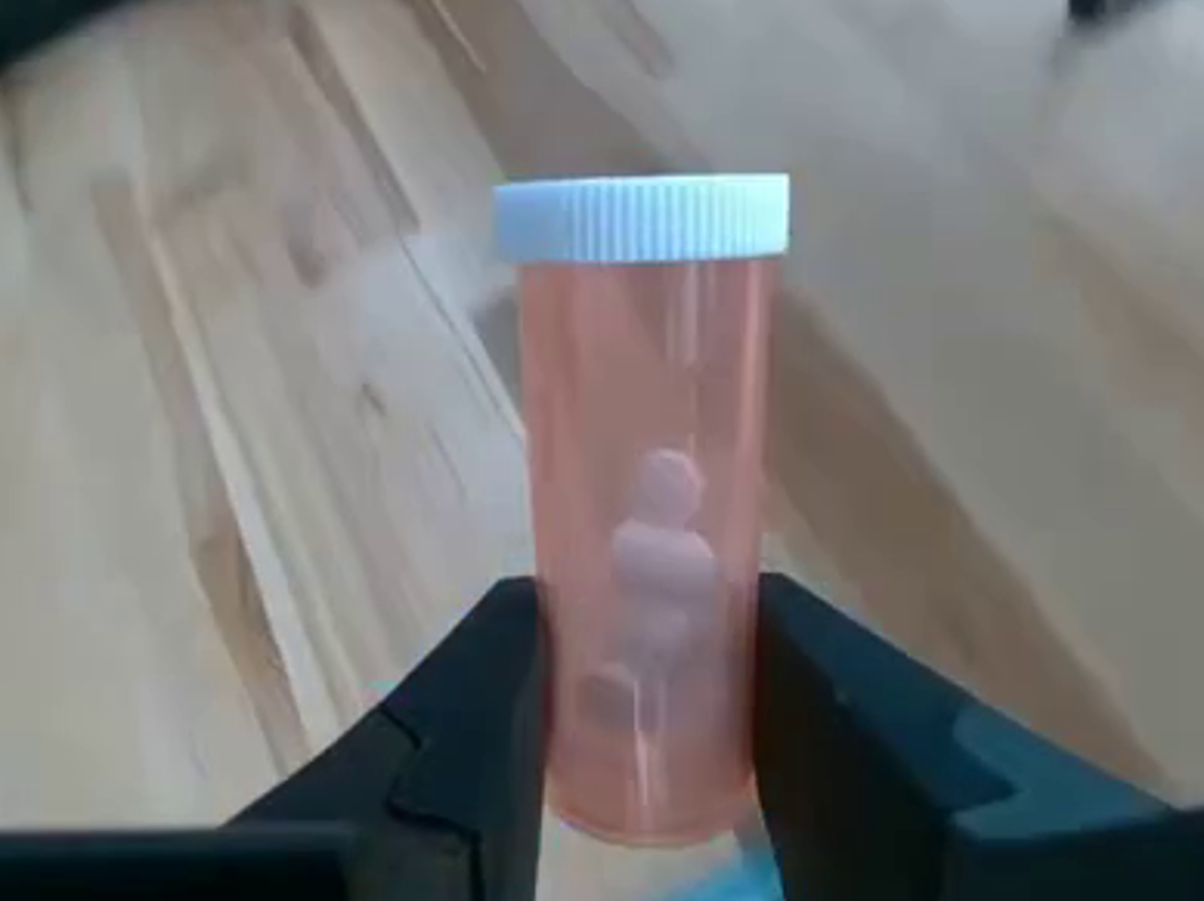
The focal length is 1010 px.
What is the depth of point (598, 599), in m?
0.093
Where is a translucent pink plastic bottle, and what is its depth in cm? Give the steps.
Pixel: (648, 255)
Edges: (642, 181), (642, 843)
Size in the image = 843 - 181 = 662 px
True size ≈ 6.1 cm
Depth = focal length × true size / size in the image = 1010 × 6.1 / 662 = 9.3 cm
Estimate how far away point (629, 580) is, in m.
0.092
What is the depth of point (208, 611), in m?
0.284
